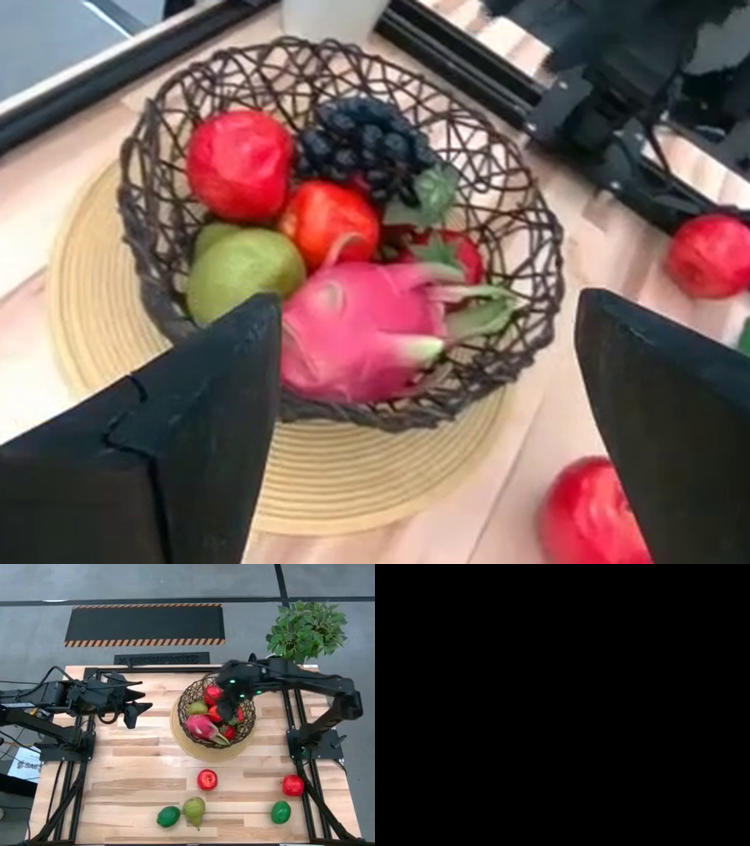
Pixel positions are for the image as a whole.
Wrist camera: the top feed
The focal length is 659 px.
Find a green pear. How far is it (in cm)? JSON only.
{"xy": [244, 266], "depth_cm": 41.7}
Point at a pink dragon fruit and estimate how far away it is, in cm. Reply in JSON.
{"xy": [364, 329], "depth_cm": 38.2}
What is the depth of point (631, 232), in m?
0.692
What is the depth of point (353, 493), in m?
0.434
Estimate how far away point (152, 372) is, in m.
0.077
